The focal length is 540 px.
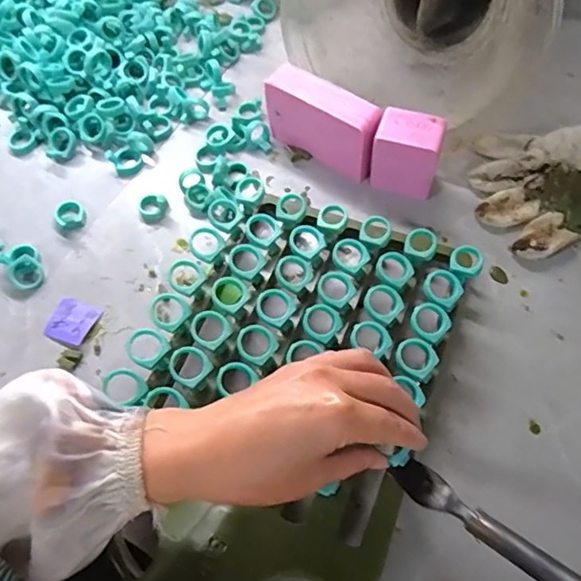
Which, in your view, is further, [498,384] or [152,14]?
[152,14]

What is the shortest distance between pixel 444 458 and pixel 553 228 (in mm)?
221

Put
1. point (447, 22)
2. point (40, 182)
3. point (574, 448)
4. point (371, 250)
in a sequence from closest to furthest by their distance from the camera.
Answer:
point (574, 448) → point (371, 250) → point (40, 182) → point (447, 22)

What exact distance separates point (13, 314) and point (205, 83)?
30.6cm

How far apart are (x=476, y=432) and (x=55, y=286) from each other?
1.222ft

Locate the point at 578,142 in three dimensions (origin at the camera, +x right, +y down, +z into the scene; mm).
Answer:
(267, -137, 503)

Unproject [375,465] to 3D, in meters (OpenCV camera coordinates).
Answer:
(0.053, 0.109, 0.330)

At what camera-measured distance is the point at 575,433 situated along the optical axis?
0.395 m

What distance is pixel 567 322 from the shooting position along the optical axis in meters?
0.438

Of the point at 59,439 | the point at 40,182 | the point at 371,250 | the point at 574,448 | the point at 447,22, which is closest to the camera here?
the point at 59,439

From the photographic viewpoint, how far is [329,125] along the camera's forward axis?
0.476 metres

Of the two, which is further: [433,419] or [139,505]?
[433,419]

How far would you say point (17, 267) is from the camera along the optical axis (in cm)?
48.1

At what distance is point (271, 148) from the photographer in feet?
1.773

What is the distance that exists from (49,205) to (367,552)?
16.51 inches

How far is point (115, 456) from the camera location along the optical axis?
0.265 meters

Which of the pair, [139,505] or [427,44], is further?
[427,44]

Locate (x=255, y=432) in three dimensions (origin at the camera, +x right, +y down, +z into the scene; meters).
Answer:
(-0.018, 0.074, 0.276)

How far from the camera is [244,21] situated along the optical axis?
0.607 metres

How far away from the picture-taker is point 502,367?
422 millimetres

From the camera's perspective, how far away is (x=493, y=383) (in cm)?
41.7

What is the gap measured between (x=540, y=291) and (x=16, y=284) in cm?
45.3

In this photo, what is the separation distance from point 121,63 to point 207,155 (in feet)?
0.489
